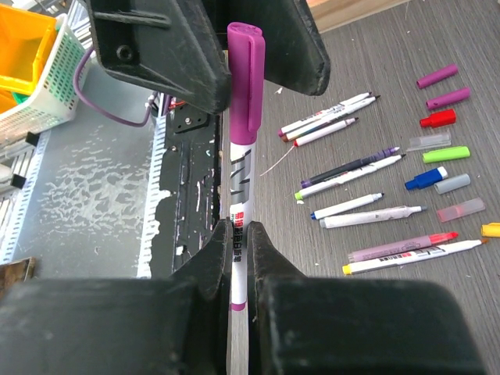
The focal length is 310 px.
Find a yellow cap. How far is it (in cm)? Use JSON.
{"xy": [490, 230], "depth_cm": 28.2}
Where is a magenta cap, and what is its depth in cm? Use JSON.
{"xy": [448, 70], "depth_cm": 35.6}
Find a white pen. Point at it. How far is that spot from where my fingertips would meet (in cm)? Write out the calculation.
Where the fingertips would meet: pixel (241, 227), depth ≈ 14.9 cm
White pen: pixel (373, 167), depth ≈ 35.3 cm
Ahead = object depth - fingertip depth = 35.3 - 14.9 = 20.4 cm
Right of the fingertips ≈ 15.0 cm
Down from the fingertips ≈ -4.5 cm
Distance = √(ahead² + right² + down²) = √(20.4² + 15.0² + (-4.5)²) = 25.7 cm
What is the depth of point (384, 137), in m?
0.370
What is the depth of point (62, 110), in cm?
67.8
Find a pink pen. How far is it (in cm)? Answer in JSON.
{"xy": [245, 41], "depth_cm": 9.9}
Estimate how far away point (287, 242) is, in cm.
37.3
